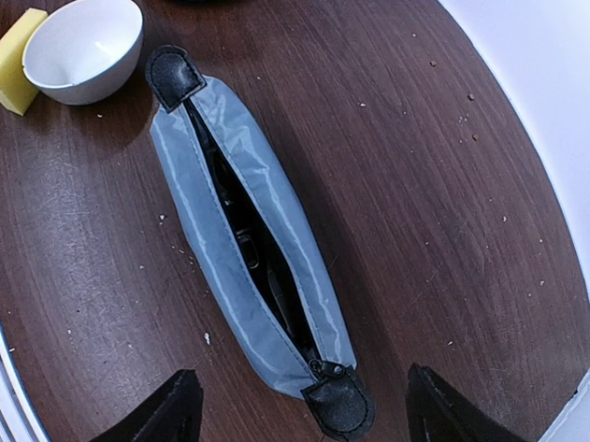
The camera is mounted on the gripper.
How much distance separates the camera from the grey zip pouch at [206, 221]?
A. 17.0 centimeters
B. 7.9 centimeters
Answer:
A
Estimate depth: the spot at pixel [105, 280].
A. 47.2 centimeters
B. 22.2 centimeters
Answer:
B
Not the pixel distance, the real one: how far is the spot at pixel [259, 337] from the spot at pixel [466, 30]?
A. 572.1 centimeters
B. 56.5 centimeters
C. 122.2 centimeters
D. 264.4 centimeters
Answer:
B
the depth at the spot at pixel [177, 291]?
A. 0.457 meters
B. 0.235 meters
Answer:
B
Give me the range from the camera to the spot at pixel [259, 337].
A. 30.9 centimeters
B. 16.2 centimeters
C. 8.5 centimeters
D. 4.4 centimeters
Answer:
B
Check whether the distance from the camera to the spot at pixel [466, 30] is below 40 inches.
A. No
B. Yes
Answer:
B
